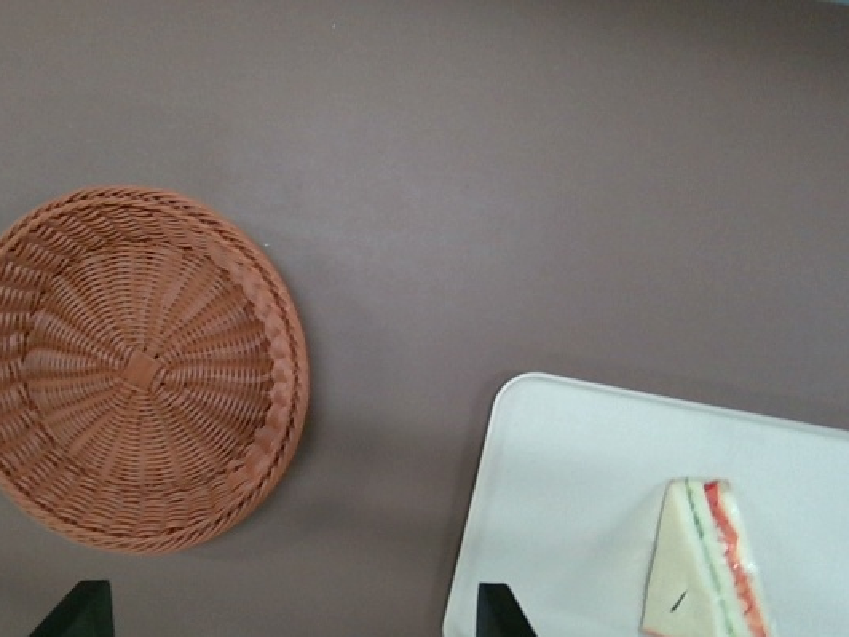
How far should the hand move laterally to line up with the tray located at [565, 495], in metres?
0.204 metres right
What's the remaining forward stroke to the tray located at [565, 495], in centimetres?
35.7 centimetres
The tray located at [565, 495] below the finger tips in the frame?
no
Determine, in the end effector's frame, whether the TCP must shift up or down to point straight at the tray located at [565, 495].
down
